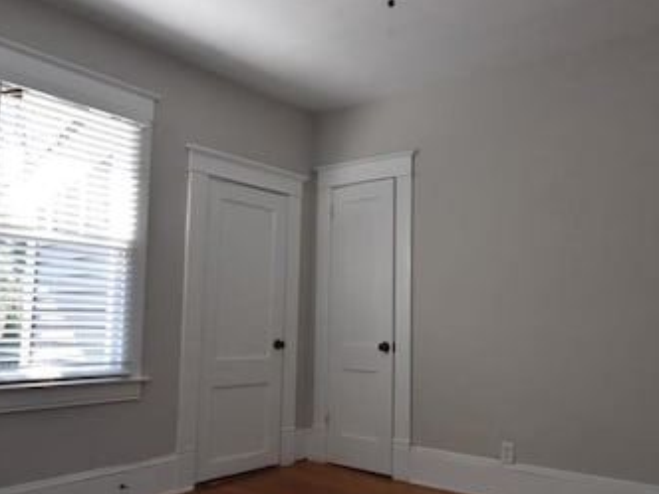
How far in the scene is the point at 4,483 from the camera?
10.0 feet

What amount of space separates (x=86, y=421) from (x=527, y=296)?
276cm

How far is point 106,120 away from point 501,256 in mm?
2629

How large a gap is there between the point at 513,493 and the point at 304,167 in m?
2.92

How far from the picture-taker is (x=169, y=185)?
3.95m

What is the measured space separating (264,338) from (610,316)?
2437 millimetres

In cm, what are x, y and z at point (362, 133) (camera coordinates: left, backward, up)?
(-28, -475, 91)

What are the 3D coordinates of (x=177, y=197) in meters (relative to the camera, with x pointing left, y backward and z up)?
(1.00, -3.99, 0.33)

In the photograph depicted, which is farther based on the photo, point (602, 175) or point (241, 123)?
point (241, 123)

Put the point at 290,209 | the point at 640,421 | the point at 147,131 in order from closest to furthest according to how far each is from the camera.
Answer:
the point at 640,421, the point at 147,131, the point at 290,209

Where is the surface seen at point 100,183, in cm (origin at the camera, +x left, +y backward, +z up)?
(134, -354, 37)

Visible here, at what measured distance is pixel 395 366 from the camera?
4.29 metres

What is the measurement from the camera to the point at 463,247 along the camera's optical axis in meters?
4.07

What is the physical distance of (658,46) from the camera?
3.38 m

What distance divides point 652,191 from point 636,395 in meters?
1.18

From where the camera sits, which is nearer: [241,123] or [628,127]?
[628,127]

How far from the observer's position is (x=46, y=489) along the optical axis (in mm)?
3190

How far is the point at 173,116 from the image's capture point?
13.1 ft

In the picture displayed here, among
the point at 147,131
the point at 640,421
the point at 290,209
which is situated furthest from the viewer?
the point at 290,209

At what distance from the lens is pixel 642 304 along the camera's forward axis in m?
3.30

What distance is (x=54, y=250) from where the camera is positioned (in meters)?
3.29

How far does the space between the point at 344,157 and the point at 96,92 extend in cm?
198

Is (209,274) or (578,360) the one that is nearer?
(578,360)
